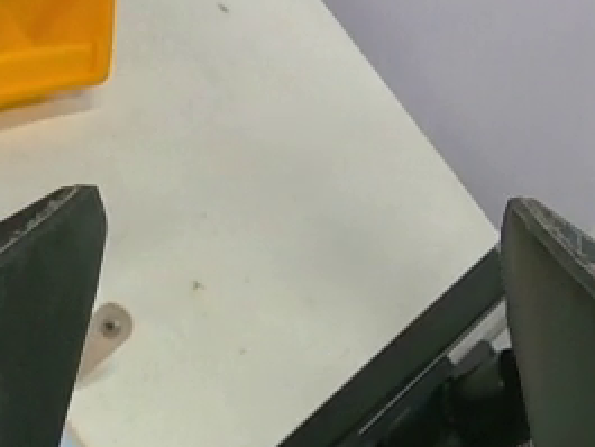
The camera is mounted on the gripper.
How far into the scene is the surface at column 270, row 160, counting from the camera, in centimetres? 69.7
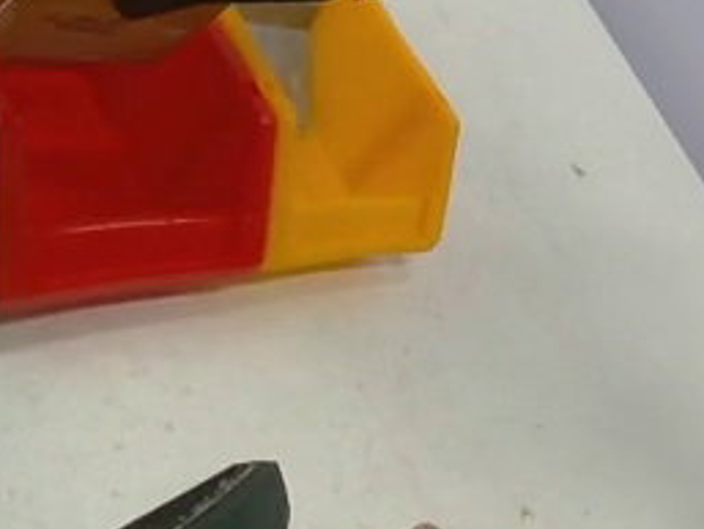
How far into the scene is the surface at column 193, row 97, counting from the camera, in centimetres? 48.0
